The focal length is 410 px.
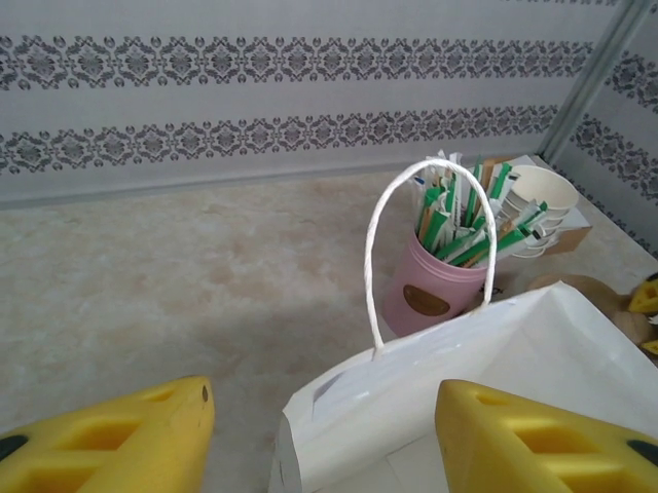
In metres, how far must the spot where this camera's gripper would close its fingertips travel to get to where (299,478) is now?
0.10

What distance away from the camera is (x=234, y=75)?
631mm

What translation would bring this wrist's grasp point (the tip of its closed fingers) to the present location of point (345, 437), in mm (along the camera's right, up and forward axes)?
(17, -107, 209)

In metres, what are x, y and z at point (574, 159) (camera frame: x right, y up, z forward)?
(0.580, 0.208, 0.921)

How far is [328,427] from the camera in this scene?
26.4 centimetres

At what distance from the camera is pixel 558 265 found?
68.0 centimetres

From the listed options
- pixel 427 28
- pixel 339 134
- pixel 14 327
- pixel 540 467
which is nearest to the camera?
pixel 540 467

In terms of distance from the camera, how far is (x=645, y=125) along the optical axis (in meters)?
0.77

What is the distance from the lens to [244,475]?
407 mm

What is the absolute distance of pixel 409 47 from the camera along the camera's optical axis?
0.69 metres

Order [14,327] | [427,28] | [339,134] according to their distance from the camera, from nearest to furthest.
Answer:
[14,327]
[427,28]
[339,134]

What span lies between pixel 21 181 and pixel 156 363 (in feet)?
1.33

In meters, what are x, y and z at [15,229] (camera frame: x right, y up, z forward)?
(-0.457, 0.030, 0.597)

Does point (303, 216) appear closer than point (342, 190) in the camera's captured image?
Yes

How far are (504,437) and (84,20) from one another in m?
0.65

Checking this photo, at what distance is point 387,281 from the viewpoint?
61.0 centimetres

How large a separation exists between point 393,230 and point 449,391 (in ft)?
2.02

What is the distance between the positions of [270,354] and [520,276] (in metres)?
0.42

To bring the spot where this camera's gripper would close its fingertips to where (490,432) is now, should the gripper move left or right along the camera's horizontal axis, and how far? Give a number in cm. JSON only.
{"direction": "right", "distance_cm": 2.7}

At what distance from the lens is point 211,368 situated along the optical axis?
0.48 metres

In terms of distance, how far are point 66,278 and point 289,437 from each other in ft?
1.62

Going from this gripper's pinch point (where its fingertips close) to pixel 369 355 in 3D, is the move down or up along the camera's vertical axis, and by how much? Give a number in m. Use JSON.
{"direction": "down", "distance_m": 0.023}

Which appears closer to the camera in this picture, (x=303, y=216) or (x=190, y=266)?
(x=190, y=266)

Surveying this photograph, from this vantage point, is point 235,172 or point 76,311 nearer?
point 76,311

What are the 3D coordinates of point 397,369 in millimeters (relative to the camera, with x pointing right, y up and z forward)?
(47, -75, 253)

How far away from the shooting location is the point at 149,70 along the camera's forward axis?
1.923ft

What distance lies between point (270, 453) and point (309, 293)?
22.0 cm
